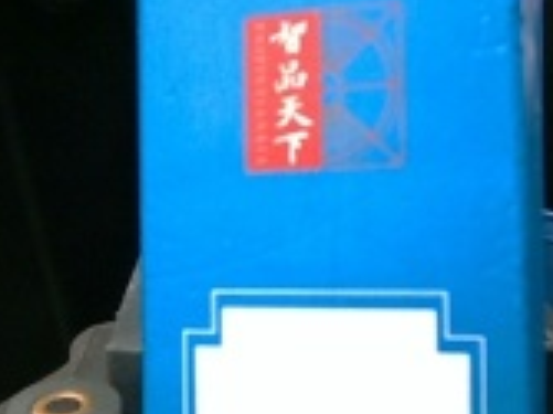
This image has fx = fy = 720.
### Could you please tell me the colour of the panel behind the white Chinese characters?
The panel behind the white characters is red.

### Along the viewing direction, how far away is the blue book at pixel (332, 246)? Use m. Tell me briefly.
0.068 metres from the camera.

### need distance the point at (18, 41) to the point at (286, 124)
Use m. Tell me briefly.
About 1.465 metres apart.

### what is distance between the point at (216, 303) and the blue book at pixel (332, 246)
Use m. Tell me briefly.
Approximately 0.013 metres.

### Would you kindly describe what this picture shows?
The picture shows a close-up of a blue, box-like object with a red panel of white Chinese characters and a white label area with a stepped outline, against a dark background with a grey part at the lower left.

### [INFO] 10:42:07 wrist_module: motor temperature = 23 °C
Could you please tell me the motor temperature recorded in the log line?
23 °C

### From where this photo was taken, how far away is the point at (442, 94)? Use m. Tell me briefly.
Its depth is about 0.065 metres.

